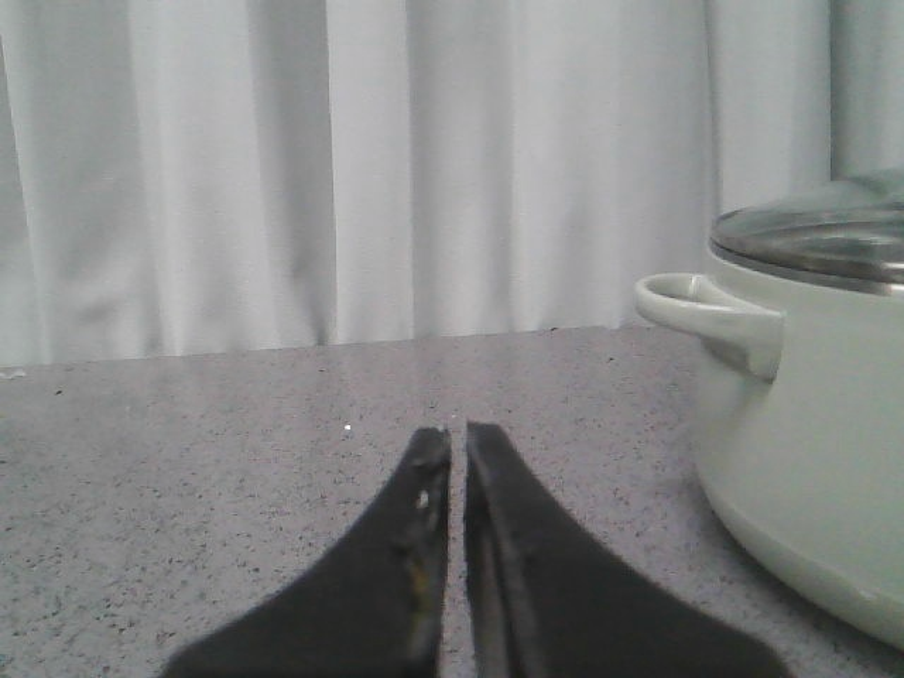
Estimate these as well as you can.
left or right to line up w/ the pot near x=793, y=307?
Right.
find the forward offset of the pot near x=793, y=307 from the fingertips along the gripper's axis
Answer in cm.
13.1 centimeters.
